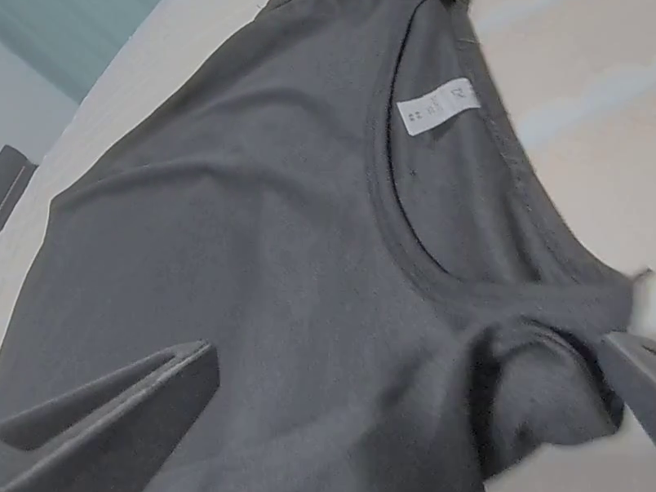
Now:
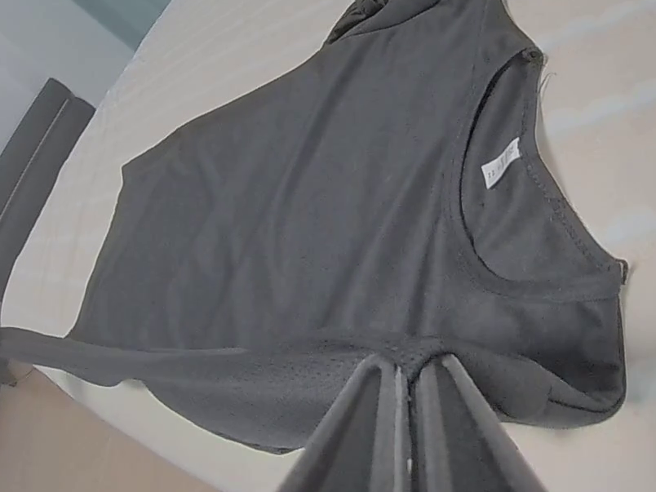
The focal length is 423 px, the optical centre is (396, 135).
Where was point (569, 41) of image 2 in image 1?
[498, 28]
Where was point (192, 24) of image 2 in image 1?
[123, 79]
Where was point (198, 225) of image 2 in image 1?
[75, 308]
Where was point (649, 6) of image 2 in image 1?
out of view
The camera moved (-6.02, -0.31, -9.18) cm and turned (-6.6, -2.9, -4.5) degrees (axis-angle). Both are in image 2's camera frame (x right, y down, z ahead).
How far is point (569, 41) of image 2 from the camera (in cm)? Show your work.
Match in image 1: (498, 28)
Lens distortion: too large to triangulate
Estimated depth ≈ 29.1 cm
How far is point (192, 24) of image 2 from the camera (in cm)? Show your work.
Match in image 1: (123, 79)
Lens distortion: too large to triangulate
Estimated depth ≈ 93.0 cm
